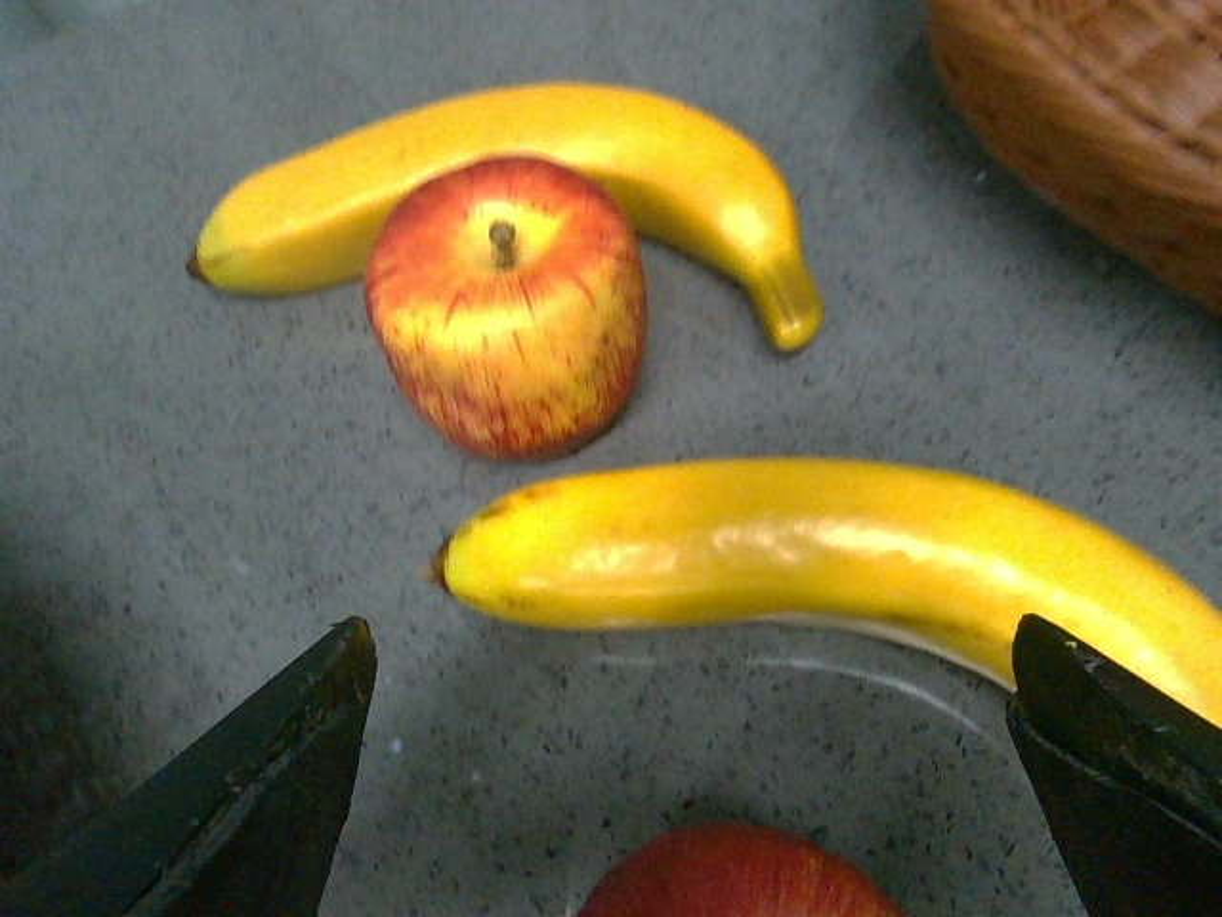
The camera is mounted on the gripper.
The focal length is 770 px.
### From this photo, how wide is the apple seen at (503, 277)? I need it in inches.
Best guess: 2.5 inches.

### what is distance of the banana seen at (697, 190) to the camera
I need it in inches.
Roughly 8.5 inches.

### Quick one: depth of the apple seen at (503, 277)? I need it in inches.
I'd estimate 6.6 inches.

### In three-dimensional space, how far apart are the apple seen at (503, 277) and the banana seen at (697, 190)? I need it in inches.
Estimated: 3.1 inches.

